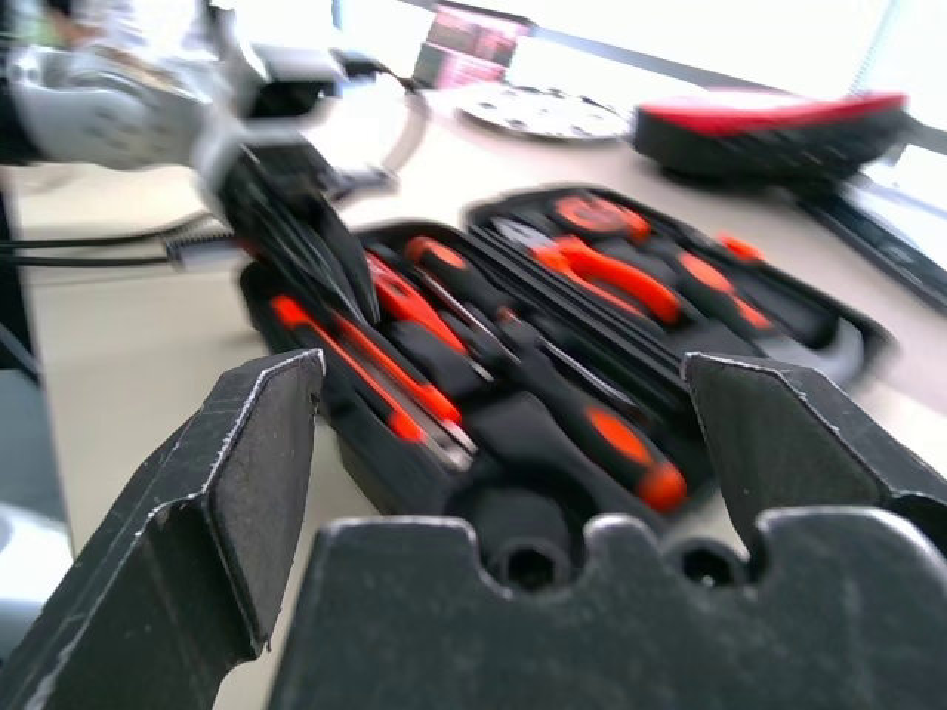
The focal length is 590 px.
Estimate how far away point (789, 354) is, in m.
0.294
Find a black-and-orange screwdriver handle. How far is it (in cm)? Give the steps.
Location: (600, 432)
Opposite edges: (520, 366), (681, 500)
Apparent span = sqrt((681 - 520)^2 + (500 - 366)^2) = 209 px
True span ≈ 8.9 cm
Distance from the camera = focal length * true span / apparent span = 590 * 8.9 / 209 = 25.1 cm
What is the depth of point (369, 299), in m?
0.280
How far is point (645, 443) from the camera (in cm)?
23.6
